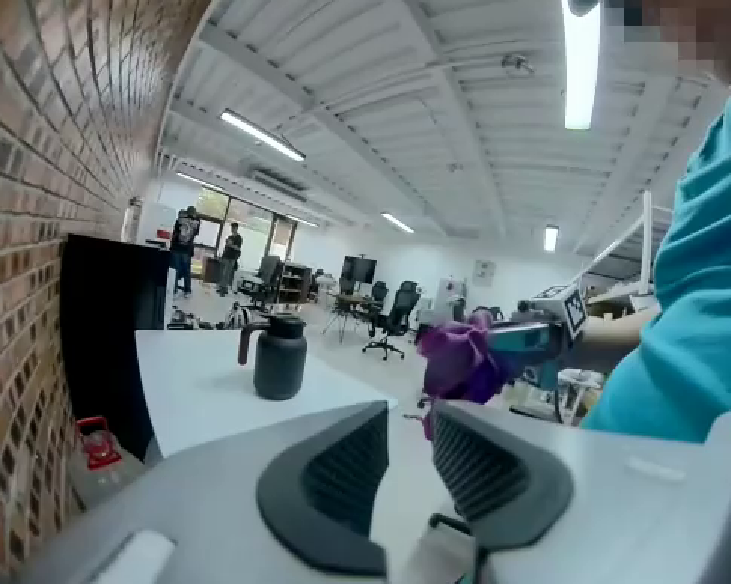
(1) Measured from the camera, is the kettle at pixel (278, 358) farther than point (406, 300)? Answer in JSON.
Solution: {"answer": false}
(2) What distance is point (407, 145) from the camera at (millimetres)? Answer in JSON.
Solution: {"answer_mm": 2559}
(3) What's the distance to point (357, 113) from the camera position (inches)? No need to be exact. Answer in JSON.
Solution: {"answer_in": 86}
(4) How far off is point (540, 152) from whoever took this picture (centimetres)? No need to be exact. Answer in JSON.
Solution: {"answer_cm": 179}
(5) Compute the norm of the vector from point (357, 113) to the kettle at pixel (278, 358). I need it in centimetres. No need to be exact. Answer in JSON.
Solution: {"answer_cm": 272}
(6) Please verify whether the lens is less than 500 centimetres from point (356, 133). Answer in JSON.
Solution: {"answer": true}
